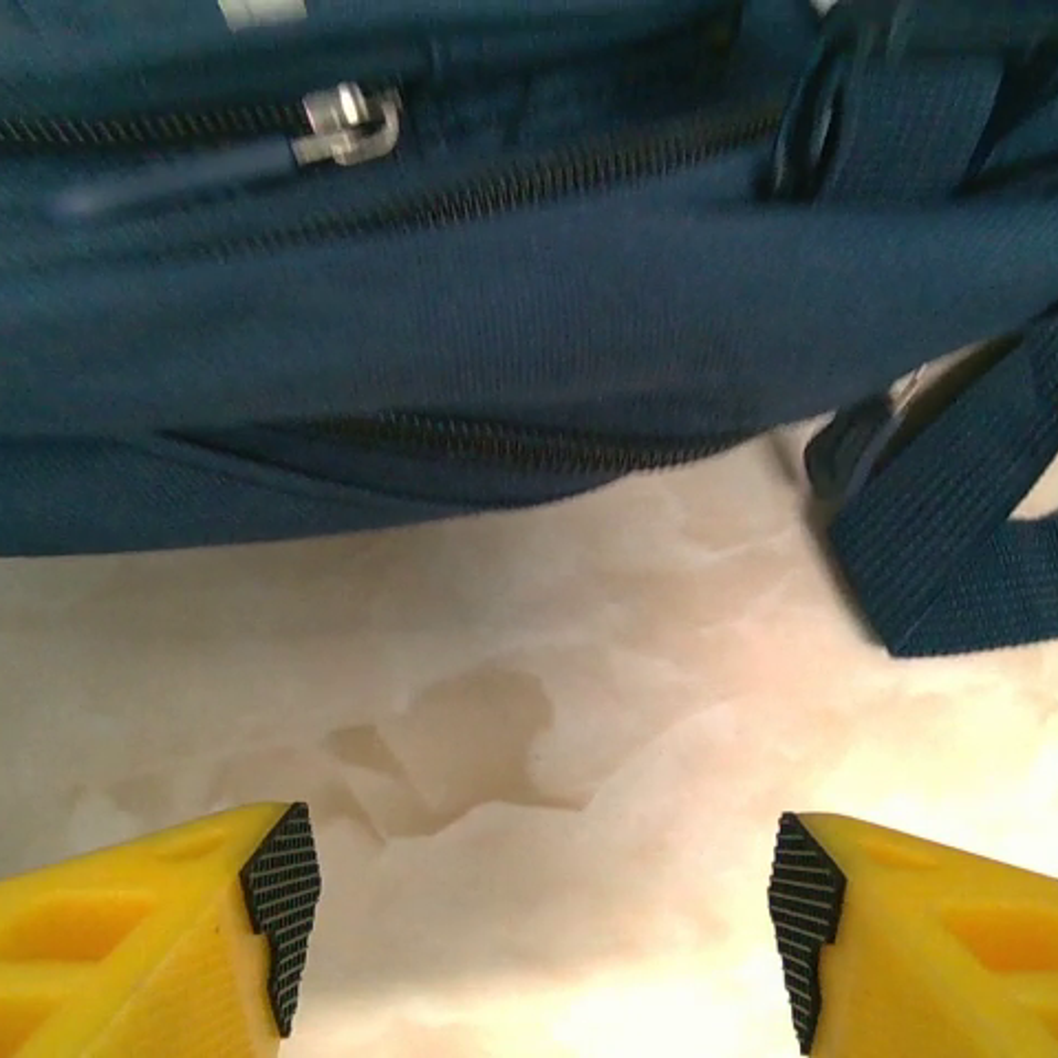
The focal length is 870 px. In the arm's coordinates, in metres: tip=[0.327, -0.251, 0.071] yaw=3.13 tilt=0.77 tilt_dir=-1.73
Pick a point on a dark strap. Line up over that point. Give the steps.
Dark strap: at (1039, 563)
Where the gripper would land: (497, 835)
Gap right in the image ≈ 0.105 m
Gap up in the image ≈ 0.051 m
Image right, in the arm's axes = (cos(yaw), sin(yaw)) = (cos(3.13), sin(3.13)) = (-1.000, 0.012)
Image up, in the arm's axes = (-sin(yaw), cos(yaw)) = (-0.012, -1.000)
Move = gap right · image right + gap up · image up = 0.105 · (-1.000, 0.012) + 0.051 · (-0.012, -1.000) = (-0.106, -0.050) m
New position = tip + move = (0.327, -0.251) + (-0.106, -0.050) = (0.221, -0.301) m
Distance to move = √((-0.106)² + (-0.050)²) = 0.117 m
Lined up before the move (within 0.02 m)? 0.117 ≥ 0.02, so no
